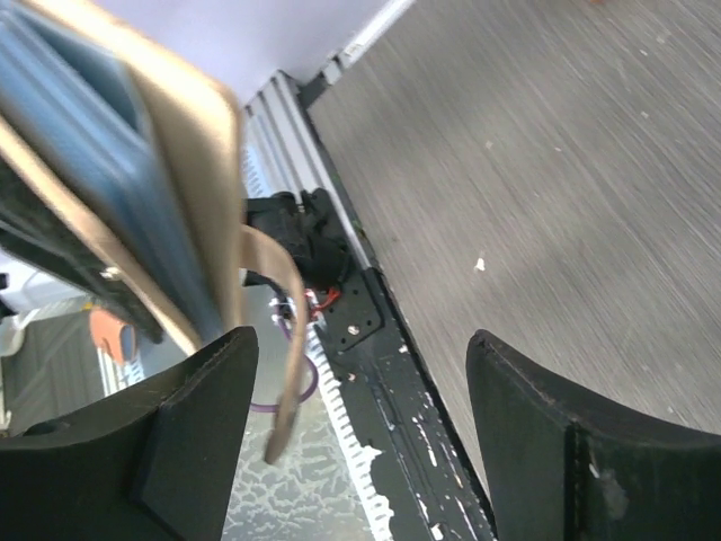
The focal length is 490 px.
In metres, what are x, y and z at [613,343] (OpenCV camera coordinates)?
(0.207, 0.059, 0.392)

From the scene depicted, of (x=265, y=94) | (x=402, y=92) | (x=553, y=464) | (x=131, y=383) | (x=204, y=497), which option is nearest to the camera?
(x=553, y=464)

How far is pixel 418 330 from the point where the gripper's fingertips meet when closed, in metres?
0.36

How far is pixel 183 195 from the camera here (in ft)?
0.36

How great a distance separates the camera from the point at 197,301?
122mm

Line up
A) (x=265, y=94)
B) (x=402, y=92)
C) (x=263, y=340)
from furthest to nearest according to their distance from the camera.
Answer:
(x=265, y=94)
(x=263, y=340)
(x=402, y=92)

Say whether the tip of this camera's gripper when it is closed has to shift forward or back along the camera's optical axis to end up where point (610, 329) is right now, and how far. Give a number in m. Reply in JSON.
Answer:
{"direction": "forward", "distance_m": 0.246}

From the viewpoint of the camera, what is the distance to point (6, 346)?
121.17 inches

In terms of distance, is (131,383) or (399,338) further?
(131,383)

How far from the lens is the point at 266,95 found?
71.0 cm

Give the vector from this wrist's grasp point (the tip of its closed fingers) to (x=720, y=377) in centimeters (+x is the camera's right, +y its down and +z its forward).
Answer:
(26.3, 5.8, 19.7)

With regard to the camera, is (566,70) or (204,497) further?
(566,70)

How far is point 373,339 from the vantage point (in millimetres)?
532

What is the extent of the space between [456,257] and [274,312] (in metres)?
0.26

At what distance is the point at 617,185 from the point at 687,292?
10.3 centimetres

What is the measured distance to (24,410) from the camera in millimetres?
2975

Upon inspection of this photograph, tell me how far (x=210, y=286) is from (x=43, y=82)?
57 mm

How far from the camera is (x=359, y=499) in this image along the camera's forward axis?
513 millimetres

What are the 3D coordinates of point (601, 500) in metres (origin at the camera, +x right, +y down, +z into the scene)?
(0.031, 0.030, 0.062)

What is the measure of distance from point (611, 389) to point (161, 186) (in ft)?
1.31

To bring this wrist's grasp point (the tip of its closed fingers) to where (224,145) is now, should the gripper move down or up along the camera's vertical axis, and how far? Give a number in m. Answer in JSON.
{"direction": "up", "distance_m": 0.043}

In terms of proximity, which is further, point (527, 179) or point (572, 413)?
point (527, 179)

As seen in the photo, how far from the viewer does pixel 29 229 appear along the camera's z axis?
142 mm

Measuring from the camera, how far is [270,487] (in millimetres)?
590

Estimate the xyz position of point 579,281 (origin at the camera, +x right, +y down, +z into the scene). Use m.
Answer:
(0.189, 0.009, 0.415)

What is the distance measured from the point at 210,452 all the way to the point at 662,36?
0.47 metres

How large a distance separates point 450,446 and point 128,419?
430mm
